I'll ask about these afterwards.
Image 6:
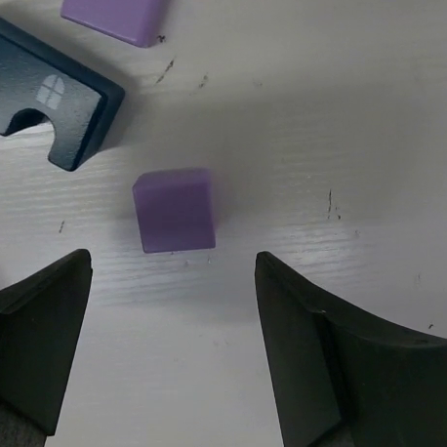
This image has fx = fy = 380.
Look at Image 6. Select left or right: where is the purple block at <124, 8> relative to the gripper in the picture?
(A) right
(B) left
B

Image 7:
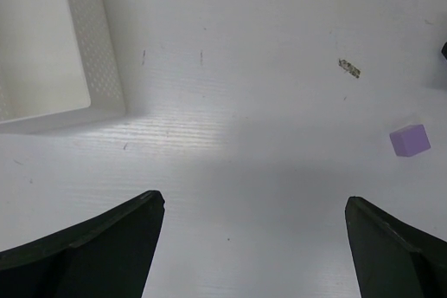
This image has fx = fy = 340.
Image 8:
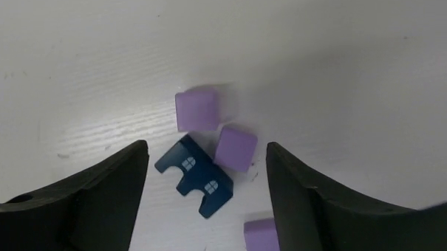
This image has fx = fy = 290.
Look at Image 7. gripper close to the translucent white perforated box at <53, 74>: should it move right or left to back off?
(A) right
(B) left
A

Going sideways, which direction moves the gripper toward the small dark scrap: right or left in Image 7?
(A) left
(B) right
B

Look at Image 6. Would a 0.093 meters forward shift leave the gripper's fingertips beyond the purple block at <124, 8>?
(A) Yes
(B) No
A

